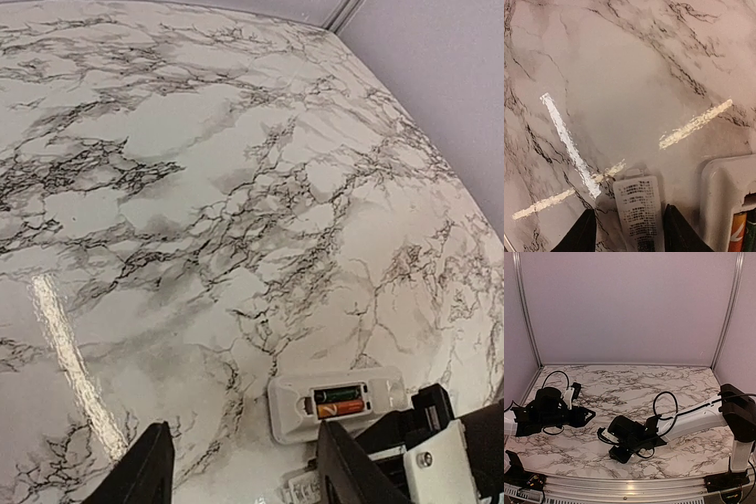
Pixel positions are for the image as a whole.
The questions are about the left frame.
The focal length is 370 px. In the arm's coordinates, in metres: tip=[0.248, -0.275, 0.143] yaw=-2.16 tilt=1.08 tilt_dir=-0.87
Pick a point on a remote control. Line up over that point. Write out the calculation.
Remote control: pixel (336, 403)
Spot straight below the gripper: (142, 451)
Gap right in the picture ≈ 0.130 m
Gap up in the picture ≈ 0.035 m
Picture right, in the arm's axes = (cos(yaw), sin(yaw)) = (cos(-2.16), sin(-2.16)) = (-0.556, -0.831)
Picture up, in the arm's axes = (-sin(yaw), cos(yaw)) = (0.831, -0.556)
Move = gap right × picture right + gap up × picture up = 0.130 × (-0.556, -0.831) + 0.035 × (0.831, -0.556) = (-0.043, -0.127) m
New position = tip + move = (0.248, -0.275) + (-0.043, -0.127) = (0.205, -0.402) m
Length of the move = √((-0.043)² + (-0.127)²) = 0.134 m
Already lined up (within 0.02 m)? 0.134 ≥ 0.02, so no
